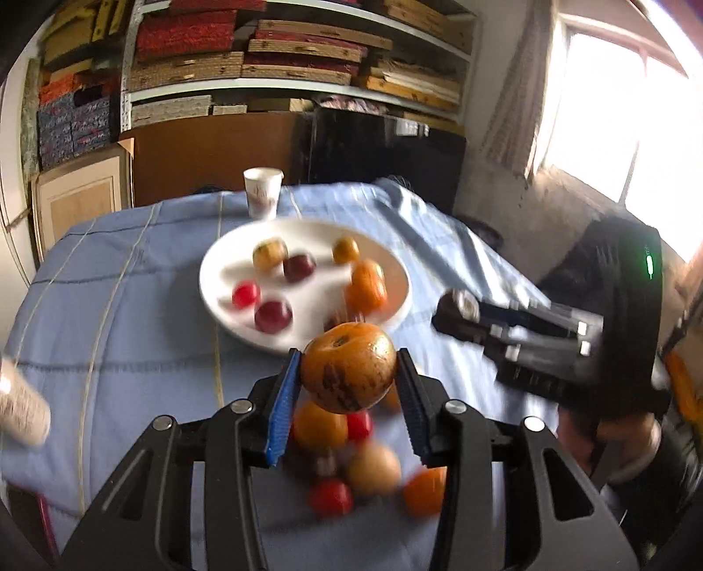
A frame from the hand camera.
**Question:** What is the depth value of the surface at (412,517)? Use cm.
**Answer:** 15.0 cm.

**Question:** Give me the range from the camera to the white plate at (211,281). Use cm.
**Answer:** 28.4 cm.

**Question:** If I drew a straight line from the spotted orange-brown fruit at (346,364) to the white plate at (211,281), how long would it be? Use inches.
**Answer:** 9.6 in.

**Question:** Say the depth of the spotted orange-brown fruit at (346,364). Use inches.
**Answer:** 4.1 in.

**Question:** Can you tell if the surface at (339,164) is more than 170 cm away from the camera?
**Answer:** No.

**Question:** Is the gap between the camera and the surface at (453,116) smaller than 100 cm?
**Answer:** No.

